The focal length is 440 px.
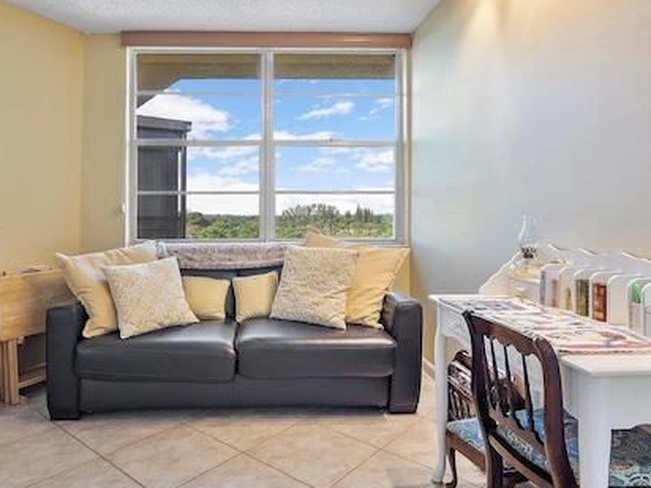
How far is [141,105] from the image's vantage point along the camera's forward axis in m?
3.55

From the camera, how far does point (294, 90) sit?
12.3ft

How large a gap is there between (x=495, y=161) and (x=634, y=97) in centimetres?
87

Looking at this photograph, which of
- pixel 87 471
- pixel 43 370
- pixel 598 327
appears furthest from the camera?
pixel 43 370

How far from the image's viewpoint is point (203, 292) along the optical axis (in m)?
2.99

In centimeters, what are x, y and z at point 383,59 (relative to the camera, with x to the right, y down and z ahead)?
(48, -162, 385)

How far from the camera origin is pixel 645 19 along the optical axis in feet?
5.32

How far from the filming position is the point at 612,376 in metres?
1.21

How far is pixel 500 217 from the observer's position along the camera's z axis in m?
2.50

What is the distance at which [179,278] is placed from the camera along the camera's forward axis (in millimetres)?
2872

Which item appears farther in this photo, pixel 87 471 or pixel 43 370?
pixel 43 370

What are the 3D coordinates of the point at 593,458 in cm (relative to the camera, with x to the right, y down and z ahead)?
(64, 52, 121)

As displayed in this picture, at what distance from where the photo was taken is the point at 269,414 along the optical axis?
263 cm

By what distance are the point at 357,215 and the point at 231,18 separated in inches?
75.1

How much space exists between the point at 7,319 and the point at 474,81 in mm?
3210

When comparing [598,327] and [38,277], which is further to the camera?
[38,277]

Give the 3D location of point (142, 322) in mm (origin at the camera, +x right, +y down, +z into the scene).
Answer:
(-1093, 467, 2514)

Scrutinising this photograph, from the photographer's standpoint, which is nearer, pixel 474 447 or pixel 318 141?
pixel 474 447

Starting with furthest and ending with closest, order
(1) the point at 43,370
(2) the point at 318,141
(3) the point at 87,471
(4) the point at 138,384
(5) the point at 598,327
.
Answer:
(2) the point at 318,141 > (1) the point at 43,370 > (4) the point at 138,384 > (3) the point at 87,471 > (5) the point at 598,327

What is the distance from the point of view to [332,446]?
2327 millimetres

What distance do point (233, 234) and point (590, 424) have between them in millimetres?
2963

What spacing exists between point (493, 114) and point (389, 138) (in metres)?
1.41

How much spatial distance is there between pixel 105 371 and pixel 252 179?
1.97 meters
